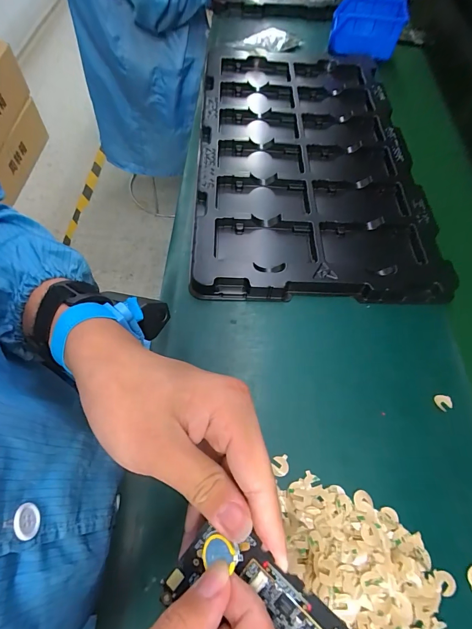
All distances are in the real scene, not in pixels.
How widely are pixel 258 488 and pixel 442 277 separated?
1.185 feet

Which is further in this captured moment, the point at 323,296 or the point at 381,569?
the point at 323,296

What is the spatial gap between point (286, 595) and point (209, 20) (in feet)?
3.755

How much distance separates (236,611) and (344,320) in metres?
0.303

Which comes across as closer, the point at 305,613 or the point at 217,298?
the point at 305,613

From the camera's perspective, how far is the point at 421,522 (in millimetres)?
299

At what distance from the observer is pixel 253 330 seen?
0.384 metres

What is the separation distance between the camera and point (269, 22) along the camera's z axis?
0.723 metres

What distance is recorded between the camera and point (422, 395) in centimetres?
35.5

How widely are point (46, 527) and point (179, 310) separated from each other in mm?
235

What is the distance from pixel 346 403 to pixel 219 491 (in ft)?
0.735

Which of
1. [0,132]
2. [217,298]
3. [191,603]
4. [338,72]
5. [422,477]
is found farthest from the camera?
[0,132]

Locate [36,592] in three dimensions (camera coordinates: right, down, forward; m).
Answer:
(-0.126, 0.175, 0.206)

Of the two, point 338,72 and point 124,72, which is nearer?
point 338,72

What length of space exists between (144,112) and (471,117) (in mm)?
933

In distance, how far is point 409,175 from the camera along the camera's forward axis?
0.501 meters

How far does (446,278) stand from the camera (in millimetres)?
399

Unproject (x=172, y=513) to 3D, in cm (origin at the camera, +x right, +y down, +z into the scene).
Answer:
(-5.9, 18.4, 30.2)

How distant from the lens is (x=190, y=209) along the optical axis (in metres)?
0.469

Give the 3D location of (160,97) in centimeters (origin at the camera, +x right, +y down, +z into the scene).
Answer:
(-21.9, -63.5, 95.4)

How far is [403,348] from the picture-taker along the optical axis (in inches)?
14.87

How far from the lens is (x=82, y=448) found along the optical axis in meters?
0.258

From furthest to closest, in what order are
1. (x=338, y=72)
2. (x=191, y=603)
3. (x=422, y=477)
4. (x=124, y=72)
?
(x=124, y=72), (x=338, y=72), (x=422, y=477), (x=191, y=603)
